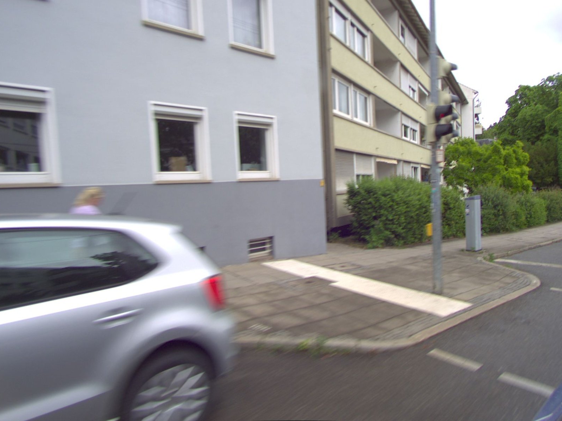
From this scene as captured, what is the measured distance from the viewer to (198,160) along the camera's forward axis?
7488mm

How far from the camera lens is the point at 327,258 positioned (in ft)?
28.9

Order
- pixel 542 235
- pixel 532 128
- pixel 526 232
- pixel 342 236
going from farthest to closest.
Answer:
pixel 532 128 → pixel 526 232 → pixel 542 235 → pixel 342 236

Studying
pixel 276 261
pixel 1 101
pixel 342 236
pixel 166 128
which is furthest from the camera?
pixel 342 236

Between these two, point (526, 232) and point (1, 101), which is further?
point (526, 232)

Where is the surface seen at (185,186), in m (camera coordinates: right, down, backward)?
(-1.89, -0.47, -7.06)

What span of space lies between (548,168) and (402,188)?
38.4m

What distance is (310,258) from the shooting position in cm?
873

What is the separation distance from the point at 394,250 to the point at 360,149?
552 centimetres

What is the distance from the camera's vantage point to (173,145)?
12.0 m

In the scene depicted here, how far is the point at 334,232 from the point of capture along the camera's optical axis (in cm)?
1235

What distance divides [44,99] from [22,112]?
372 millimetres

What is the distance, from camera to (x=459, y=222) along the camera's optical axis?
13997mm

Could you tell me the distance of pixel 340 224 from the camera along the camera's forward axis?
1257 cm

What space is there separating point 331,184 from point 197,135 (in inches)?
235

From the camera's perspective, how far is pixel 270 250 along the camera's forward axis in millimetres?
8614

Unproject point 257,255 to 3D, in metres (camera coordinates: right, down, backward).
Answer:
(-0.56, 1.05, -8.45)

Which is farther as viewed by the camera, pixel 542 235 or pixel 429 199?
pixel 542 235

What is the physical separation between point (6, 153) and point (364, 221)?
33.5 feet

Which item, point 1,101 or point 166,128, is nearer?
point 1,101

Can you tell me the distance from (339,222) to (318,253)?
3.53 metres

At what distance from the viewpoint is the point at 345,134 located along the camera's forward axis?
13.2 m

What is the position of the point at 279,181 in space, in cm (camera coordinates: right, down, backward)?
(-1, -67, -853)
